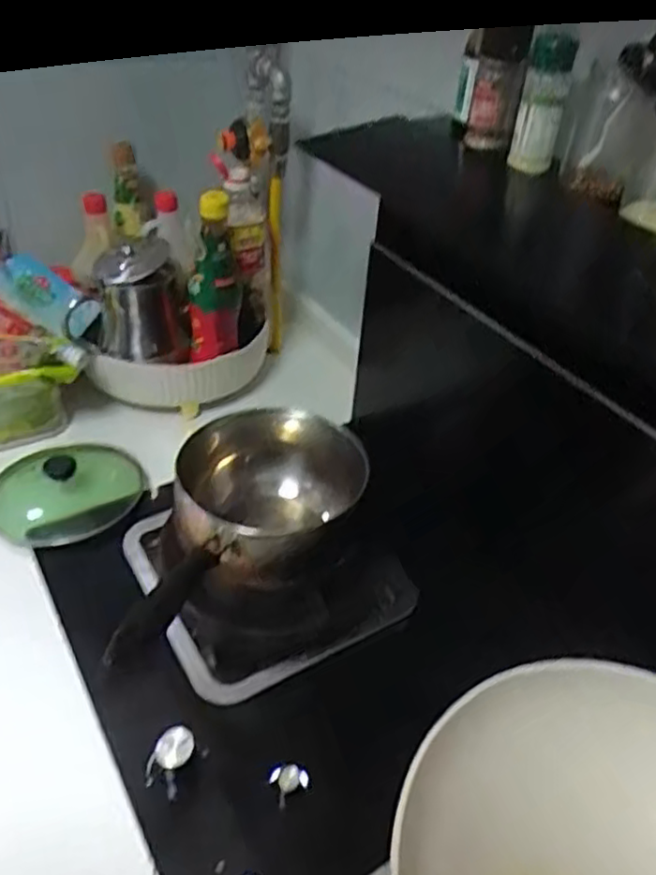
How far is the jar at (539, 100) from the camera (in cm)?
61.0
